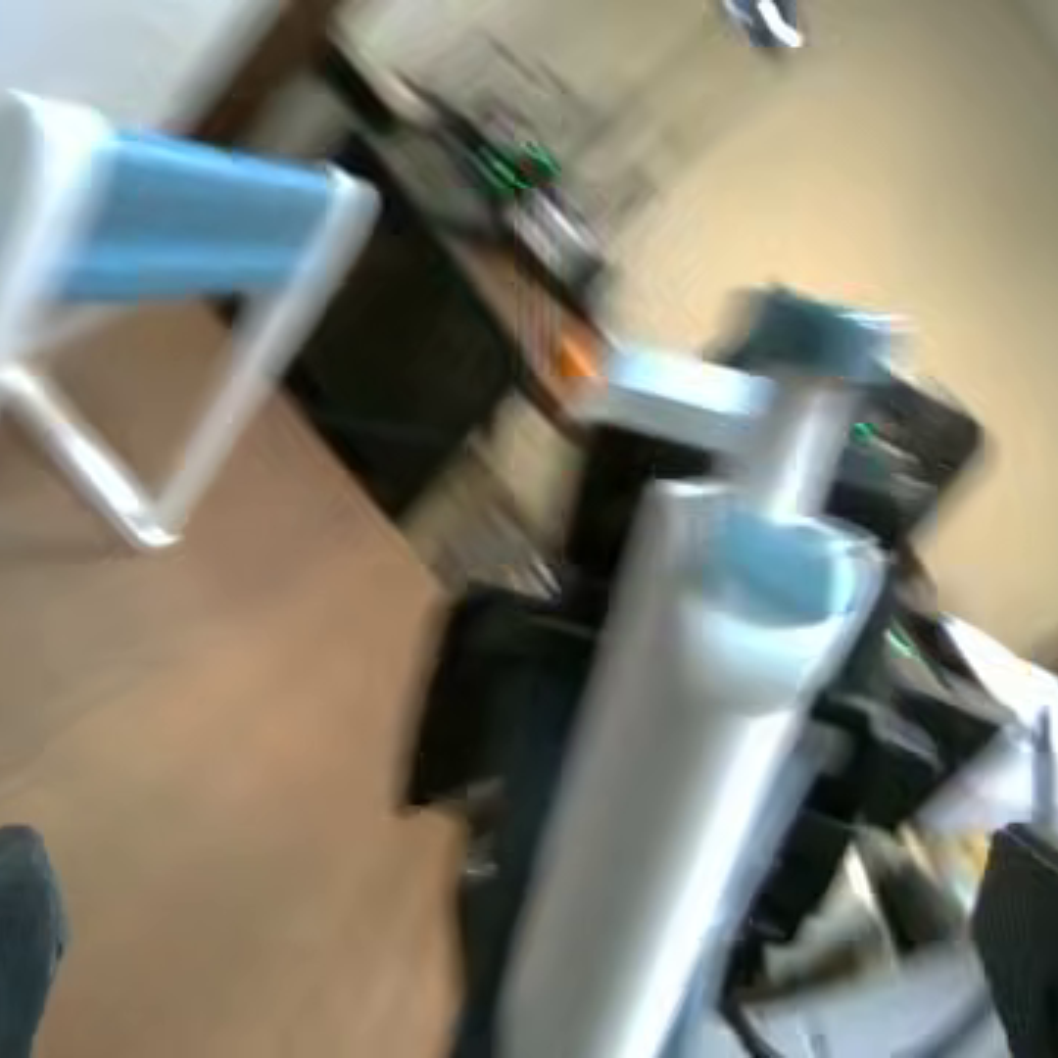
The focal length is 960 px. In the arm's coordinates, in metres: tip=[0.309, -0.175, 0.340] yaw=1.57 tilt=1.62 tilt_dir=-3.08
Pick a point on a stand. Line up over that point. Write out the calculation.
Stand: at (16, 324)
Going straight down, the gripper lands: left of the picture
Gap right in the picture ≈ -0.130 m (as if seen from straight overhead; perspective puts the point's pixel right of the landing spot)
Gap up in the picture ≈ 0.259 m
Picture right, in the arm's axes = (cos(yaw), sin(yaw)) = (cos(1.57), sin(1.57)) = (0.001, 1.000)
Picture up, in the arm's axes = (-sin(yaw), cos(yaw)) = (-1.000, 0.001)
Move = gap right × picture right + gap up × picture up = -0.130 × (0.001, 1.000) + 0.259 × (-1.000, 0.001) = (-0.259, -0.130) m
Goal = tip + move = (0.309, -0.175) + (-0.259, -0.130) = (0.050, -0.305) m
Length of the move = √((-0.259)² + (-0.130)²) = 0.290 m
Lined up before the move (within 0.02 m)? 0.290 ≥ 0.02, so no
